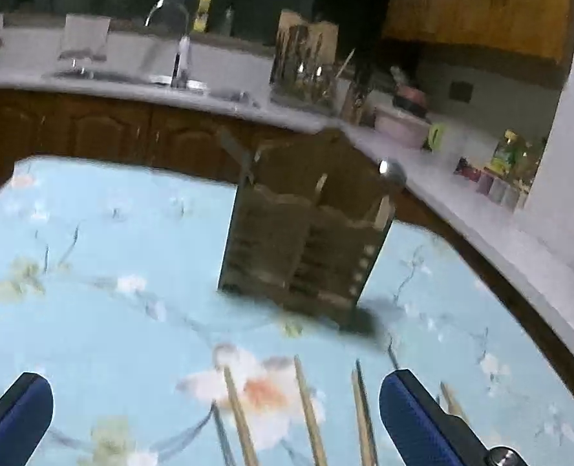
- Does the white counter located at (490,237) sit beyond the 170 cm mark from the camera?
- No.
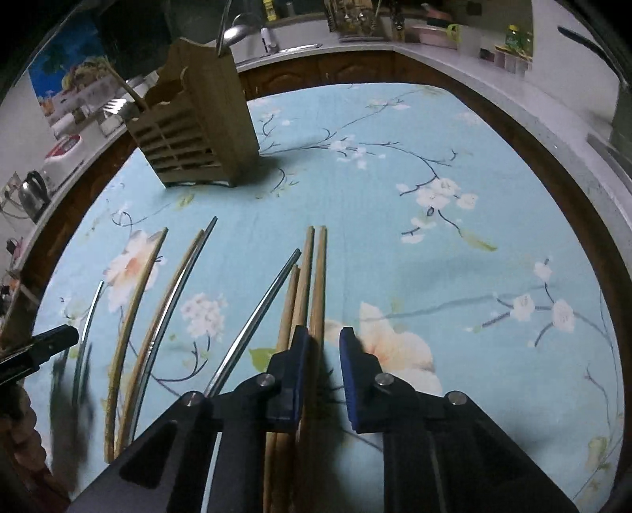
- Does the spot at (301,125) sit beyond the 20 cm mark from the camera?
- Yes.
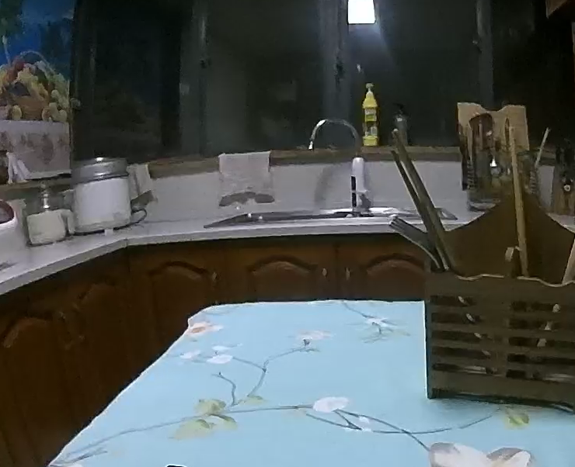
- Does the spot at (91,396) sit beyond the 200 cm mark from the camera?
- No.
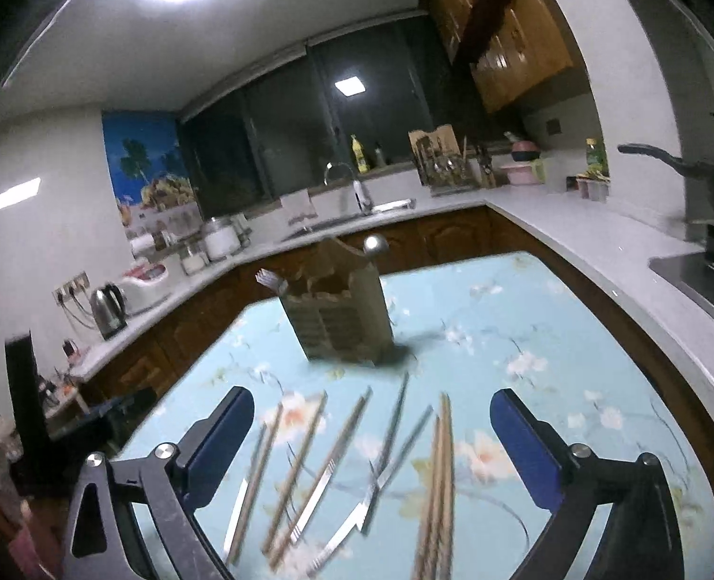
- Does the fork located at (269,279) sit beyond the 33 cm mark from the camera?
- Yes.
